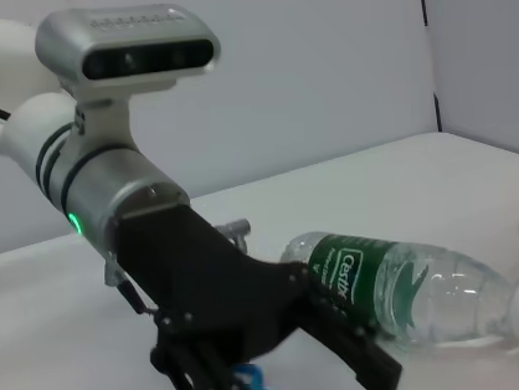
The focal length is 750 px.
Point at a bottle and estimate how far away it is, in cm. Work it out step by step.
Location: (428, 294)
Opposite edges: (412, 341), (423, 245)
Size in the image = sqrt((423 - 412)^2 + (341 - 245)^2) = 97 px
Physical size ≈ 6.1 cm
Distance from the camera = focal length * physical size / size in the image = 750 * 6.1 / 97 = 47.2 cm
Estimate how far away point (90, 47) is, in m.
0.386
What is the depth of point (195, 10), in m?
0.856
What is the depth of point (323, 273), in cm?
50.2
